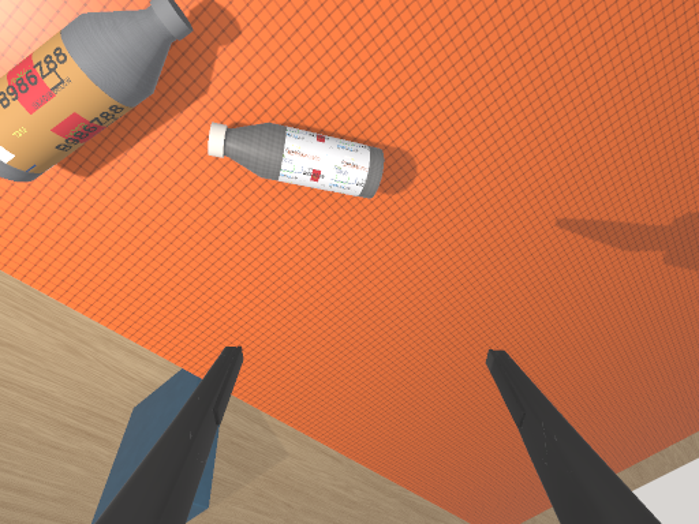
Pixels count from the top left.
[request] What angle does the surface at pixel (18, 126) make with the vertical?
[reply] 89°
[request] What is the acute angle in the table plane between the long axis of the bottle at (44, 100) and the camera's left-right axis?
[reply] 30°
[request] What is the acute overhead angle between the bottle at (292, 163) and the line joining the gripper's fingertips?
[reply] 14°
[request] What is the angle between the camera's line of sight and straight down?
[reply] 33°
